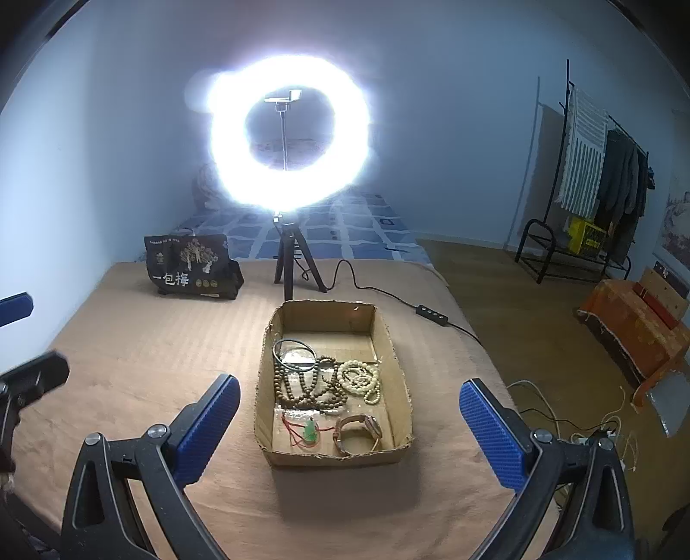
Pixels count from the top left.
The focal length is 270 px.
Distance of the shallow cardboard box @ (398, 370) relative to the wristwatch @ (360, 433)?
approx. 9.8 centimetres
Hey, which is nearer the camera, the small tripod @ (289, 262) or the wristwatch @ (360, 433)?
the wristwatch
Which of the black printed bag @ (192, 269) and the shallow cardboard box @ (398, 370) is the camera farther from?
the black printed bag
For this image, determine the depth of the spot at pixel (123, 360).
approx. 34.9 centimetres
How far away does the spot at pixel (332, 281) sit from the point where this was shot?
approx. 63.2 centimetres
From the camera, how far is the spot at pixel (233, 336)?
approx. 44.8 centimetres
